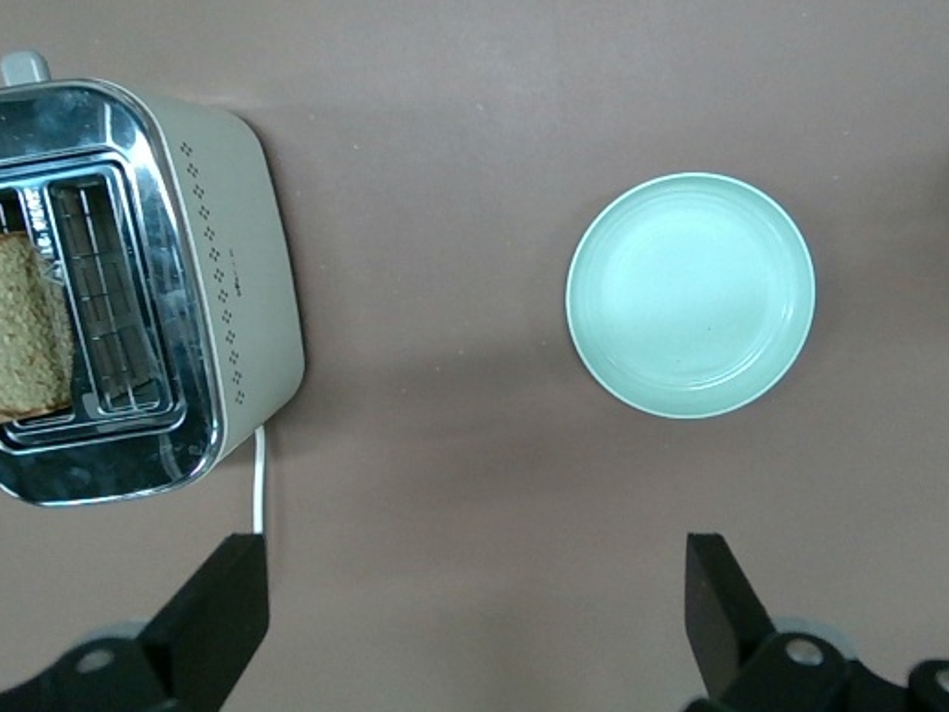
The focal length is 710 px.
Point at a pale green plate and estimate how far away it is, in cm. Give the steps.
Position in the image: (691, 292)
Edges: (566, 296), (815, 296)
Apparent size = 815 − 566 = 249 px
Real size ≈ 20.0 cm
Distance = focal length × real size / apparent size = 710 × 20.0 / 249 = 57.0 cm
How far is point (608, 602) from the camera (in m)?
0.626
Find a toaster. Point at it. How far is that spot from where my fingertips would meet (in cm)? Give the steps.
Where the fingertips would meet: at (479, 548), depth ≈ 16.4 cm
Toaster: at (206, 309), depth ≈ 42.1 cm
Ahead = object depth − fingertip depth = 42.1 − 16.4 = 25.7 cm
Right of the fingertips ≈ -17.8 cm
Down from the fingertips ≈ -4.5 cm
Straight-line distance = √(ahead² + right² + down²) = √(25.7² + (-17.8)² + (-4.5)²) = 31.6 cm
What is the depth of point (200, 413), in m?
0.422
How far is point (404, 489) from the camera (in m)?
0.615
